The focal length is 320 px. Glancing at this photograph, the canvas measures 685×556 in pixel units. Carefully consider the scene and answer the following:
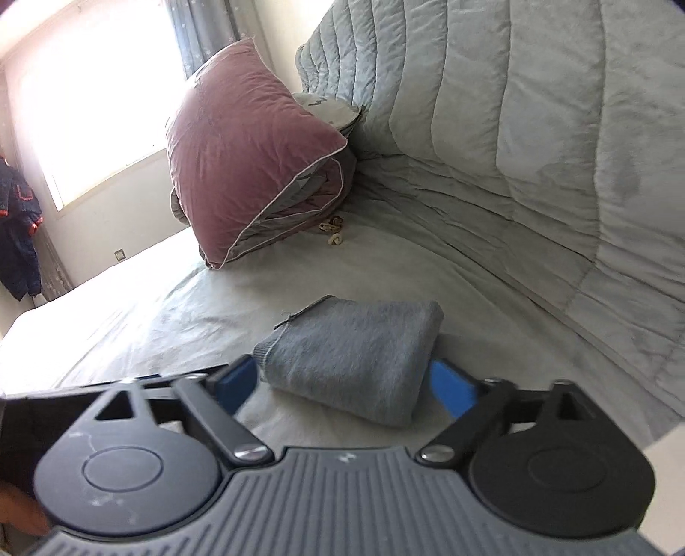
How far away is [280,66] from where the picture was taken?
171.9 cm

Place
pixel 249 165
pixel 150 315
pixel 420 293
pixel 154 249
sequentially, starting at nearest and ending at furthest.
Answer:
1. pixel 420 293
2. pixel 249 165
3. pixel 150 315
4. pixel 154 249

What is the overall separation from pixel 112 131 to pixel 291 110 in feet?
7.106

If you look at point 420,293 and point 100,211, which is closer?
point 420,293

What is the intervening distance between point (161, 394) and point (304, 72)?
4.454 ft

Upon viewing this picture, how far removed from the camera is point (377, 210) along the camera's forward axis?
0.722 m

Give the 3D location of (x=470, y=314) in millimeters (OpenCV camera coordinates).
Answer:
(153, 37, 367)

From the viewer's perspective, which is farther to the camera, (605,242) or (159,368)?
(159,368)

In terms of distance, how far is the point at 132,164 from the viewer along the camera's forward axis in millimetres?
1785

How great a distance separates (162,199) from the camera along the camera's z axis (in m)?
1.954

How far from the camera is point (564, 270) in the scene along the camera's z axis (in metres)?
0.296

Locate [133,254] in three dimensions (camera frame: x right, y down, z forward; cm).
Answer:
(-161.6, -22.5, 201.6)

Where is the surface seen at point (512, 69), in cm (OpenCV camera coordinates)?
(19.6, -25.3, 27.1)

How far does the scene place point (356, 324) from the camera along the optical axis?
0.362 meters

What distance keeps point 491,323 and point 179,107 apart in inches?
33.71

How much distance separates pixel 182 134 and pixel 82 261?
2.114m

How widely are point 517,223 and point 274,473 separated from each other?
410 millimetres

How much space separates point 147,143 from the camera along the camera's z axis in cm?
184.8

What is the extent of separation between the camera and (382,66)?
56.4 cm

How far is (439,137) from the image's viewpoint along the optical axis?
422mm

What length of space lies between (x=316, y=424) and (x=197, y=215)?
1.650 feet

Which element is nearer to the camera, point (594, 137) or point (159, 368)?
point (594, 137)

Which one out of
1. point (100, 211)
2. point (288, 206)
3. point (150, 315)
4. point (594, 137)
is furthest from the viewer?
point (100, 211)
